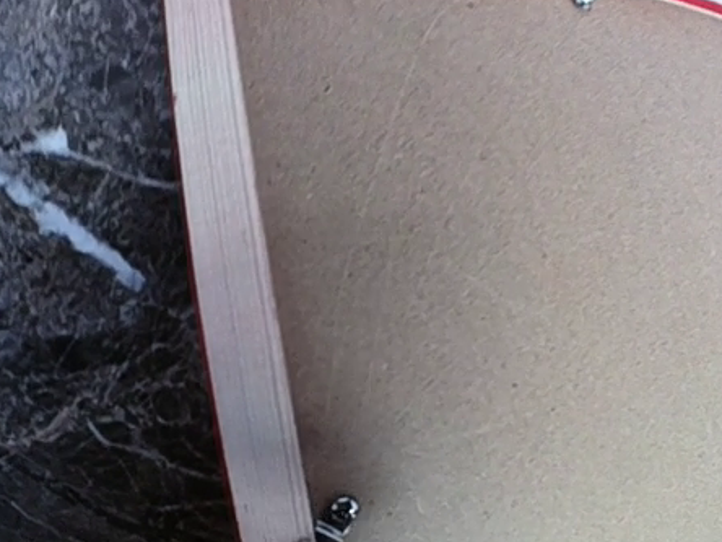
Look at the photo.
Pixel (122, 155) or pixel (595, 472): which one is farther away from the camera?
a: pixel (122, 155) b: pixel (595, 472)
b
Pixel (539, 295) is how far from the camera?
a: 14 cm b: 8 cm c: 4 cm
a
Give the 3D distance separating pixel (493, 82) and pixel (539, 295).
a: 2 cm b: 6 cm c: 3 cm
b
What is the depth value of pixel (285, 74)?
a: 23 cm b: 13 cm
b
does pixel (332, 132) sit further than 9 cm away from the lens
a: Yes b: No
a
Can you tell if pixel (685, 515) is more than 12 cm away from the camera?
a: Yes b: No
a
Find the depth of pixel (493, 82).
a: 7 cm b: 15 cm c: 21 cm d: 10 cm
b
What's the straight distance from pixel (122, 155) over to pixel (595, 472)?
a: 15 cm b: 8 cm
a
